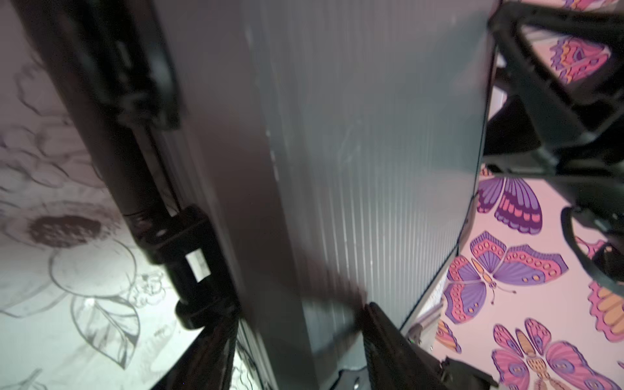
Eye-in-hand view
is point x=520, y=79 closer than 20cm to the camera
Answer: Yes
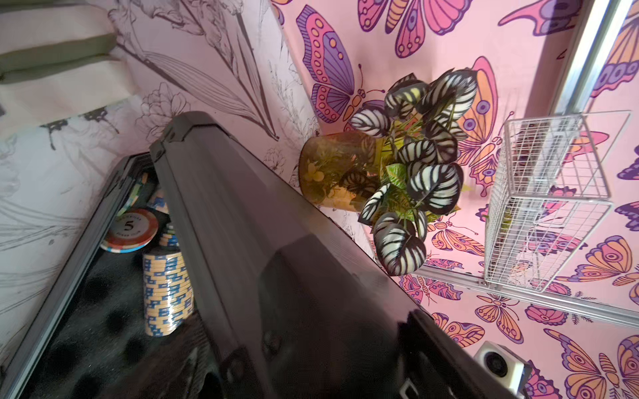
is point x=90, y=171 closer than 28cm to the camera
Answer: Yes
